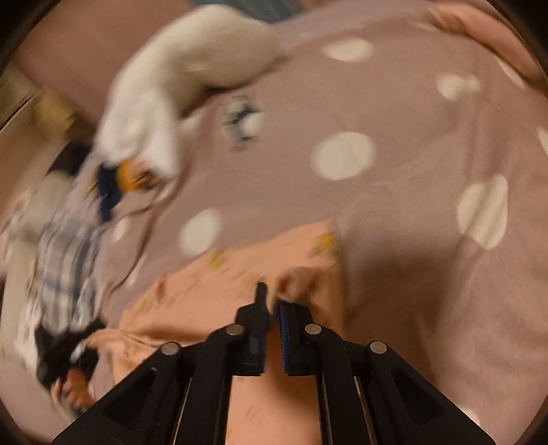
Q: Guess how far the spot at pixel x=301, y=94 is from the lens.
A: 22.9 cm
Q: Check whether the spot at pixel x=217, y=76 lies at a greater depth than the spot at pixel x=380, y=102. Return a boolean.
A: True
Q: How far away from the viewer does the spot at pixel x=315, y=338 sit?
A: 7.1 cm
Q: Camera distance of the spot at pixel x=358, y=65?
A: 18.6 cm
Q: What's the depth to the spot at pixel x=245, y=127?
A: 28.0 cm
